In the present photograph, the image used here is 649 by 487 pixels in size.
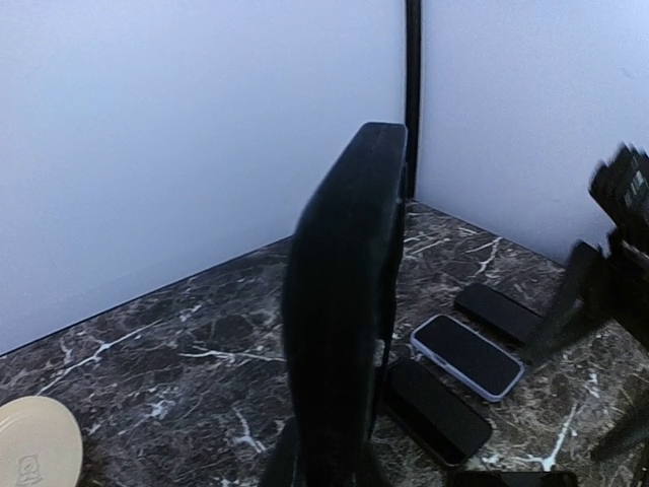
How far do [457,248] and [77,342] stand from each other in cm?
70.5

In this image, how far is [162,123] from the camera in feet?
1.635

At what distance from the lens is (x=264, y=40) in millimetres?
543

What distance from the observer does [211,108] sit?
0.539 metres

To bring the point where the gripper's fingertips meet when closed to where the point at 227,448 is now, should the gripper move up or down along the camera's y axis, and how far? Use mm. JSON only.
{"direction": "down", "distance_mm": 163}

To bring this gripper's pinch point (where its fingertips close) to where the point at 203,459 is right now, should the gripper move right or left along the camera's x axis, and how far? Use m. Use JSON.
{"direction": "left", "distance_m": 0.122}

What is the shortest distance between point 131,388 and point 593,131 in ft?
2.878

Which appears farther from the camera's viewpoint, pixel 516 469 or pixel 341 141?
pixel 341 141

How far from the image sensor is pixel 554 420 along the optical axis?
0.308 m

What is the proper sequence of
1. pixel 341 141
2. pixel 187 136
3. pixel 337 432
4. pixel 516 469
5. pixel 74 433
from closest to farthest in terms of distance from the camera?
1. pixel 337 432
2. pixel 516 469
3. pixel 74 433
4. pixel 187 136
5. pixel 341 141

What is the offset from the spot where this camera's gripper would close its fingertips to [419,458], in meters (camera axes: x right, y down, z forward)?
(0.103, 0.165, 0.210)

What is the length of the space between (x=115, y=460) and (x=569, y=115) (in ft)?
2.971

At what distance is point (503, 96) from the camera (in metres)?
0.631

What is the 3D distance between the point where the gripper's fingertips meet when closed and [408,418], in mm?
294

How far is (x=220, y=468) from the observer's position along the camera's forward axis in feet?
0.981

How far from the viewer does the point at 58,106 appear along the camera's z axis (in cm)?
38.2

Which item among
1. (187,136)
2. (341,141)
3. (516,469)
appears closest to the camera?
(516,469)

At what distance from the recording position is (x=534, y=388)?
354 mm

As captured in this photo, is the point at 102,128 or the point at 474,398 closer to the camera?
the point at 474,398

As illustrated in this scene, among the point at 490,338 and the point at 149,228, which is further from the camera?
the point at 149,228

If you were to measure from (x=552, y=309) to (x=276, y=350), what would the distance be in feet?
1.158

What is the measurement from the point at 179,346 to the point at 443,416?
0.356m

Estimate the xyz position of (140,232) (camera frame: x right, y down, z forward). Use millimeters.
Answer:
(-300, -21, 543)

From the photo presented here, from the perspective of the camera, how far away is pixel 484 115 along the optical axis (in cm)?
68.8

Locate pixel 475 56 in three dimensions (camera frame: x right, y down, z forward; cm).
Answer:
(35.4, -42.1, 64.4)

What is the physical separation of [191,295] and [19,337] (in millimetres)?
342

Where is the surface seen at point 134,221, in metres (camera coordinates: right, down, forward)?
(-0.304, -0.039, 0.528)
